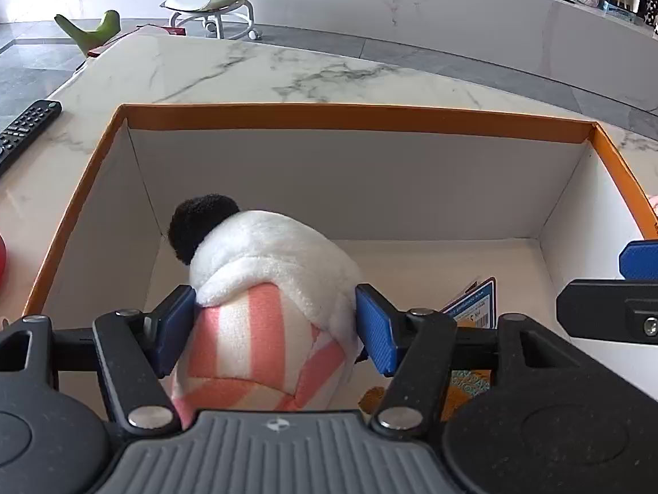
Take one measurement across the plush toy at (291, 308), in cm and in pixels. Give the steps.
Actual size ≈ 5.0 cm
Edge pixels: (199, 310), (355, 308)
Apparent size = √((355 - 199)² + (310 - 308)²) = 156 px
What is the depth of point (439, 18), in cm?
128.5
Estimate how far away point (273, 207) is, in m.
0.267
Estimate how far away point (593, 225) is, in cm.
21.3
